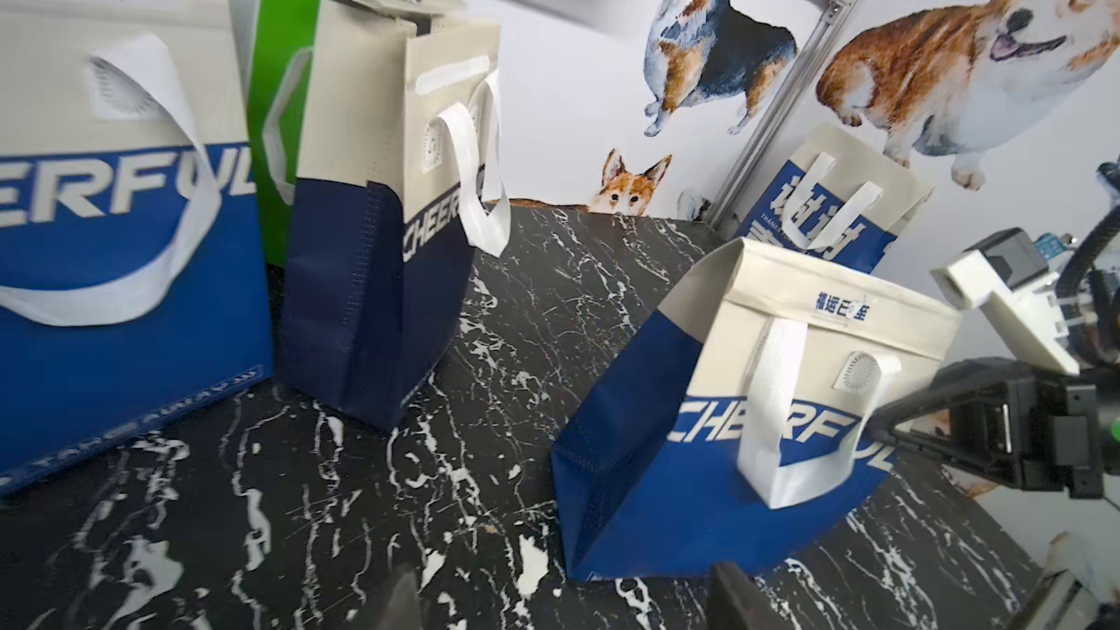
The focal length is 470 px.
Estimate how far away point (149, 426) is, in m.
0.307
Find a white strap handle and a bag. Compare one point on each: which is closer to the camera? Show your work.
White strap handle: pixel (113, 302), depth ≈ 23.9 cm
Bag: pixel (709, 459), depth ≈ 29.1 cm
Depths: 23.9 < 29.1
Closer: white strap handle
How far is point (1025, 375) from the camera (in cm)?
27.9
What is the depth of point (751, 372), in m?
0.266
